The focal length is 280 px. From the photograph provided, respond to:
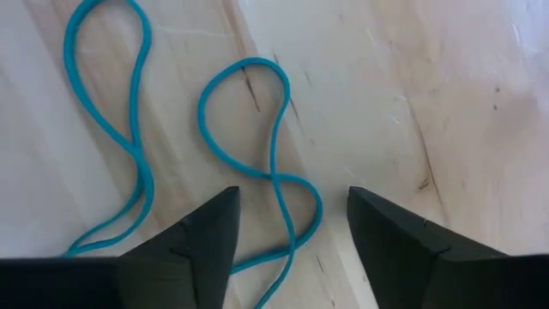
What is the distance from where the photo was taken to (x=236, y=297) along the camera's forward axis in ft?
0.35

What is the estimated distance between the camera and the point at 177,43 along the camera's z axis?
9.5cm

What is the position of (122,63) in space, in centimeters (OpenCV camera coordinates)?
(-5.2, -3.1, 9.6)

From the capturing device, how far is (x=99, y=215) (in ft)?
0.34

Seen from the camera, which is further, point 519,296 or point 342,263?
point 342,263

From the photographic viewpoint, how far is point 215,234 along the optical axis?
0.241 ft

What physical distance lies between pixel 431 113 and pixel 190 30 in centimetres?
8.9

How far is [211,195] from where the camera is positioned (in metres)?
0.10

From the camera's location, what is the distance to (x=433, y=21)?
0.312ft

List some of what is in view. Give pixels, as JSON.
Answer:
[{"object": "blue band", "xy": [267, 163]}]

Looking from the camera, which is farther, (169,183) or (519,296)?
(169,183)

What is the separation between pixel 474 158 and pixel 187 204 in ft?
0.35

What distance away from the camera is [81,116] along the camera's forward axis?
98 mm

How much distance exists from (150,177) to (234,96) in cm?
4.2

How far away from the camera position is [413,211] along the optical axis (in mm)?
103

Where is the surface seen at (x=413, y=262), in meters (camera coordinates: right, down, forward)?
(0.034, 0.026, 0.067)

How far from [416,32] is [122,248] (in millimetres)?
131
